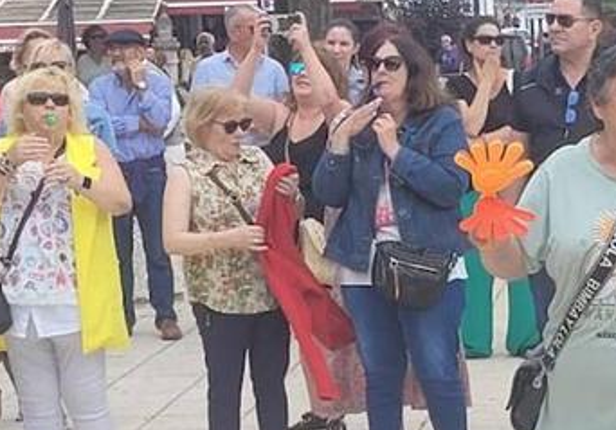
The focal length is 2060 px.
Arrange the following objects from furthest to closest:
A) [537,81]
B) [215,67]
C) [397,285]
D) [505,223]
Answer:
[215,67], [537,81], [397,285], [505,223]

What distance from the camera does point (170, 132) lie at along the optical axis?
1263 centimetres

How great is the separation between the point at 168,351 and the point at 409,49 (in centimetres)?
476

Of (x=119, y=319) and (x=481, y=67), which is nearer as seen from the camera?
(x=119, y=319)

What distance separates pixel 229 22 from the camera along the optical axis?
1099 cm

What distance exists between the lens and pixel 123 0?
47059 millimetres

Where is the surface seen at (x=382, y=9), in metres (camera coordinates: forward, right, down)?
(35.87, 1.30, -3.57)

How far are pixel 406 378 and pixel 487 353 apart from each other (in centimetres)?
287

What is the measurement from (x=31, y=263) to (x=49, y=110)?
1.85ft

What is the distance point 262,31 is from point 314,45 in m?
1.85

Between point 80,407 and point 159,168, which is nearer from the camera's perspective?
point 80,407

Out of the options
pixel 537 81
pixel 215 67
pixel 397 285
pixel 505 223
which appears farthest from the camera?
pixel 215 67

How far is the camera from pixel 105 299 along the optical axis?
7.59m

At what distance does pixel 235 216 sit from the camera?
7.68 m

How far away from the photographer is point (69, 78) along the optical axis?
7.84 m

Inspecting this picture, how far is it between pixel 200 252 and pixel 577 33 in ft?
6.31

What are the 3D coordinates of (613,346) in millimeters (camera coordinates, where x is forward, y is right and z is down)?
(4865, 723, 311)

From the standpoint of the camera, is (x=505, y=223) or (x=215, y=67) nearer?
(x=505, y=223)

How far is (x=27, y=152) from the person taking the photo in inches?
291

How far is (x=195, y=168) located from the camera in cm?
772

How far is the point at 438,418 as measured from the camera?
7647mm

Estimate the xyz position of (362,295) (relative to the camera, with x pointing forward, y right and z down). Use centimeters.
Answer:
(764, 20, 30)

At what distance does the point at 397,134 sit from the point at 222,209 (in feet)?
2.34
